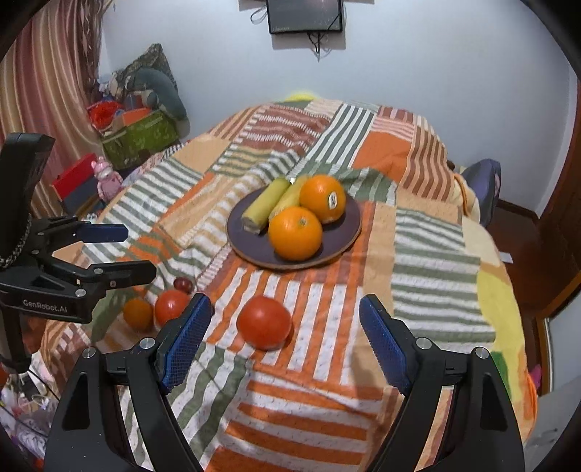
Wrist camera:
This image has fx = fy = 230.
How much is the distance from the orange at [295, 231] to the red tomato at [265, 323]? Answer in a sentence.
That's roughly 10.9 cm.
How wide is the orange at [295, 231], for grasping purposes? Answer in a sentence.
I'd say 6.0 cm.
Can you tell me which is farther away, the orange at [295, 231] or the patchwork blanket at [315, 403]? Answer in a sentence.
The orange is further away.
